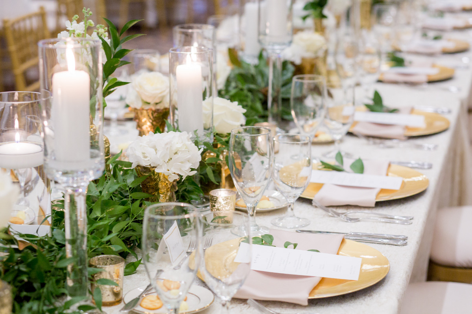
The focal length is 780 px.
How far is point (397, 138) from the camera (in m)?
2.245
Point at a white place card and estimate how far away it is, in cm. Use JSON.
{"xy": [300, 262], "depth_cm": 137.6}
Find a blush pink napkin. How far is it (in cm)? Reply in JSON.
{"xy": [284, 281], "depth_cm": 133.9}
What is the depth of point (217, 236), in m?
1.204
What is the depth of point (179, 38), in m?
2.090
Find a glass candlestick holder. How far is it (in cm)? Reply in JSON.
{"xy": [72, 136], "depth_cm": 117.6}
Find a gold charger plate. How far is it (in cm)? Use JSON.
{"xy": [325, 285], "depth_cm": 133.3}
